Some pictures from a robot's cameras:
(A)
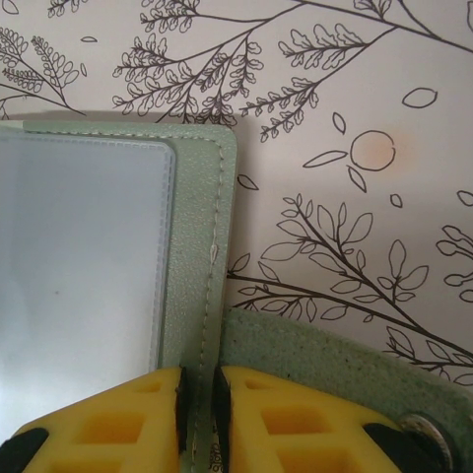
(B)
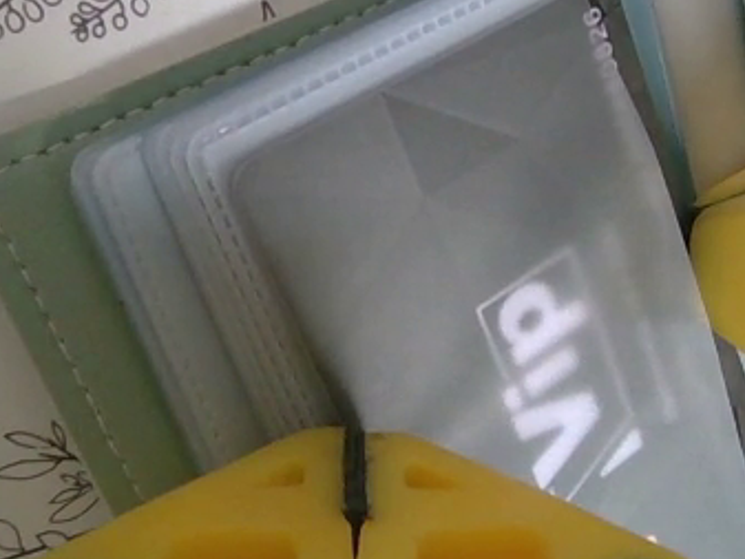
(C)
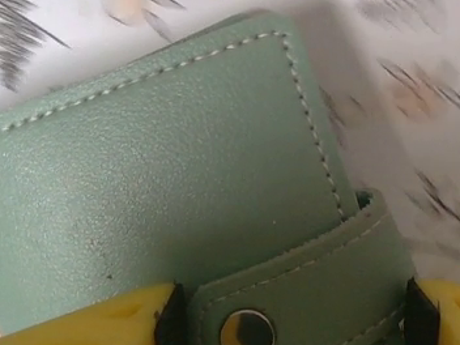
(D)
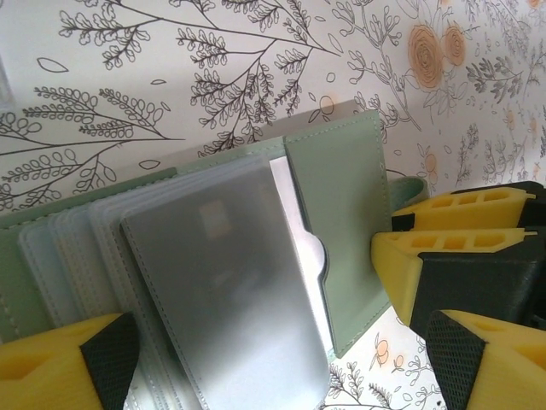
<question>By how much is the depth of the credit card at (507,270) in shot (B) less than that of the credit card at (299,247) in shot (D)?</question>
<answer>1.5 inches</answer>
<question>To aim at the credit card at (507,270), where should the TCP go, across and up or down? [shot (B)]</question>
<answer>right 0.7 inches, up 0.7 inches</answer>
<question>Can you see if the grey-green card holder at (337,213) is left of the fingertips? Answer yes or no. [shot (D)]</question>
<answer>no</answer>
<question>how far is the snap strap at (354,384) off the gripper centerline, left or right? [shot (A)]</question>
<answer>right 1.3 inches</answer>
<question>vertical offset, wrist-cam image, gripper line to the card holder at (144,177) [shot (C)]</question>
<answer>up 0.9 inches</answer>
